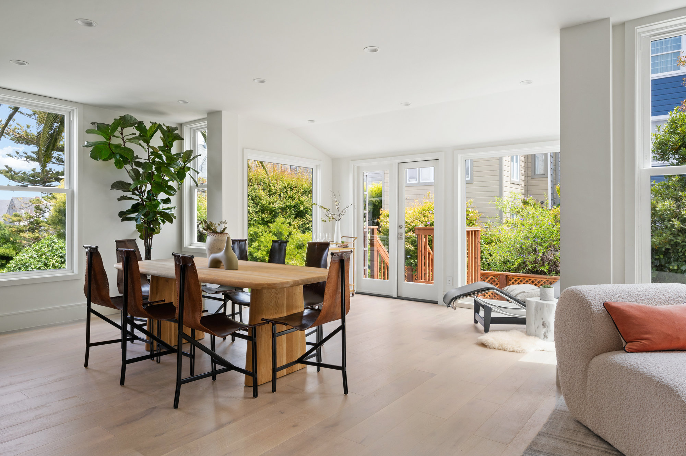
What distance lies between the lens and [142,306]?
3084mm

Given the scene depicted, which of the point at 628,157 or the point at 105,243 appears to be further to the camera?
the point at 105,243

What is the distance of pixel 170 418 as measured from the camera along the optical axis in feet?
8.01

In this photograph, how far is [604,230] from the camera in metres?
2.85

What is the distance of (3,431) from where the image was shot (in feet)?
7.50

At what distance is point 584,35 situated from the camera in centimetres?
296

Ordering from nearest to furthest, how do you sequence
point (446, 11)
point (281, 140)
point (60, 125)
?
point (446, 11), point (60, 125), point (281, 140)

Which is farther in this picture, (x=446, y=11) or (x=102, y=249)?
(x=102, y=249)

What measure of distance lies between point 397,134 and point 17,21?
13.8ft

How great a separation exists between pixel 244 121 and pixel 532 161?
5039mm

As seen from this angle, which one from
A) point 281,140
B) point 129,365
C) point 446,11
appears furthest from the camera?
point 281,140

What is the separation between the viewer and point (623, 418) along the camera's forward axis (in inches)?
78.4

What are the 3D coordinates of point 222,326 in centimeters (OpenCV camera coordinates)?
(-77, 63, 271)

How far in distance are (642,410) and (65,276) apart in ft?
17.8

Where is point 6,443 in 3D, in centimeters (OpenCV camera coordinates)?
(-172, 110, 217)

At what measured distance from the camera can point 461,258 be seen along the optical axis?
581cm

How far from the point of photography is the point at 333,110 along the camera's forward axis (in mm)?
5355

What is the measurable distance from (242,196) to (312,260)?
204 centimetres

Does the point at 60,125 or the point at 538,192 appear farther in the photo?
the point at 538,192

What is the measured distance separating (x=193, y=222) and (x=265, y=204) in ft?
4.18

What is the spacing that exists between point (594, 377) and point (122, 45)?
3.91 meters

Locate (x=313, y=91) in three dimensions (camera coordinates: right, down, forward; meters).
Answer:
(-0.32, -1.46, 4.56)

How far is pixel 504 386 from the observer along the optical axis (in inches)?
116
